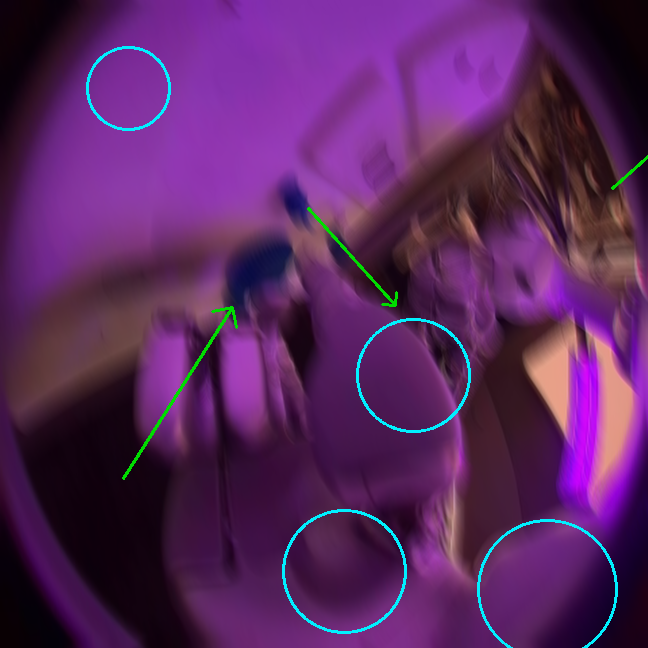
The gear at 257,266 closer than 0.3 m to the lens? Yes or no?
Yes.
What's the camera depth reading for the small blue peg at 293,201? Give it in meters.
Roughly 0.095 m.
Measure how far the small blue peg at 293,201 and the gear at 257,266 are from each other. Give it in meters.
Roughly 0.049 m.
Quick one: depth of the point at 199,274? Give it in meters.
Roughly 0.103 m.
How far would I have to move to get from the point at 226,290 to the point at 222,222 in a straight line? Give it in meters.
Roughly 0.071 m.
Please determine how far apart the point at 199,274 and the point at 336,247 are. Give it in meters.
Roughly 0.140 m.
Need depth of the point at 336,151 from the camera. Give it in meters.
Roughly 0.081 m.
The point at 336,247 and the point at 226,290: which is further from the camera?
The point at 336,247.
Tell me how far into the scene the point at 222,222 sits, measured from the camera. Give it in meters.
Roughly 0.084 m.
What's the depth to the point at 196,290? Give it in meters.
Roughly 0.114 m.
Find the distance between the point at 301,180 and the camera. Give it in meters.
Roughly 0.096 m.
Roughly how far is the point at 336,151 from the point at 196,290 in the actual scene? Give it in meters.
Roughly 0.117 m.
